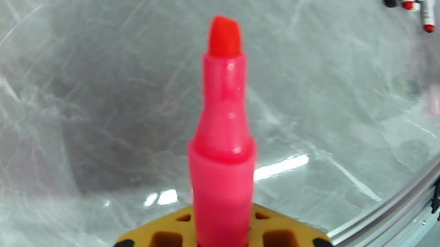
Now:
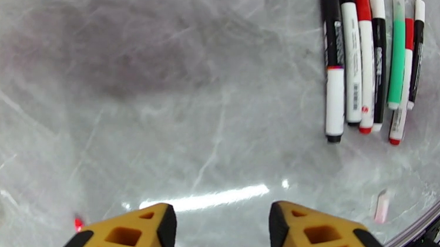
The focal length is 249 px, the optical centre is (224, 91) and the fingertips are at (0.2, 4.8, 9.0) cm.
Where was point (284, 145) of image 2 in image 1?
[358, 0]
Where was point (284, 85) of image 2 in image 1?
out of view
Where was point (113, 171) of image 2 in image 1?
[197, 0]
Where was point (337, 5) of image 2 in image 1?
out of view
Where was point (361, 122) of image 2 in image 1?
out of view
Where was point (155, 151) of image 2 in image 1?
out of view
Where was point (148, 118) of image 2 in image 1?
out of view
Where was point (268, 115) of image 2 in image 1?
out of view
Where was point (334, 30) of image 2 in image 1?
out of view
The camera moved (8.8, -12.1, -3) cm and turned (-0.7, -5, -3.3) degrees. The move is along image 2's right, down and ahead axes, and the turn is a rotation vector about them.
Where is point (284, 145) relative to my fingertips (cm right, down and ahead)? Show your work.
Match in image 1: (358, 0)
Lens distortion: too large to triangulate
Estimated depth: about 20.1 cm
Right of the camera: about 5.0 cm
Down from the camera: about 4.5 cm
Offset = (right, down, depth) - fingertips = (5.0, 4.5, 20.1) - (0.2, 4.8, 9.0) = (4.8, -0.3, 11.1) cm
Is that point where the fingertips would close? no
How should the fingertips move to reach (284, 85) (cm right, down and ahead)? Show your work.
Match in image 1: out of view, so can't triangulate
Estimated depth: about 19.8 cm
Right of the camera = (x - centre x) * depth / focal length = (284 - 224) * 19.8 / 249 = 4.8 cm
Down from the camera = (y - centre y) * depth / focal length = (85 - 91) * 19.8 / 249 = -0.5 cm
Offset = (right, down, depth) - fingertips = (4.8, -0.5, 19.8) - (0.2, 4.8, 9.0) = (4.6, -5.3, 10.8) cm
Is that point where the fingertips would close? no
